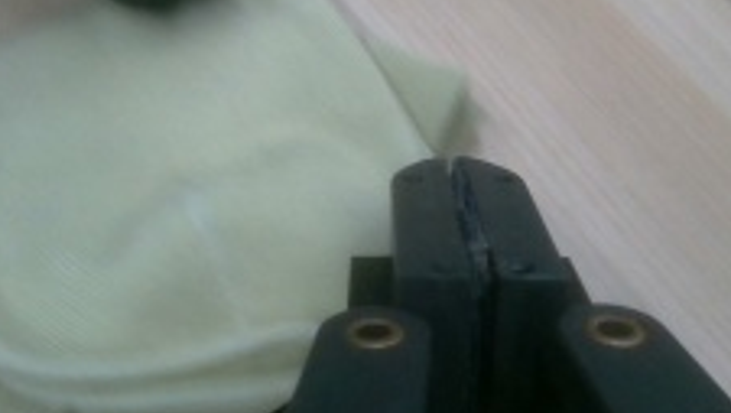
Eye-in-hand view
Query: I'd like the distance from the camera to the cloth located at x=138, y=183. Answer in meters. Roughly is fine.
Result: about 0.13 m
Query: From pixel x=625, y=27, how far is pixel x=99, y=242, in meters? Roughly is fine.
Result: about 0.11 m
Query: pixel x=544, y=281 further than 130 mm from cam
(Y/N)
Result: N
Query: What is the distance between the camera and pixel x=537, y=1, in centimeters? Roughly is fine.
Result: about 15 cm
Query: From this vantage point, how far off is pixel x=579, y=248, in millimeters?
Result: about 125 mm
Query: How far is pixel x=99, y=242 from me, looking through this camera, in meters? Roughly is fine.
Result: about 0.13 m
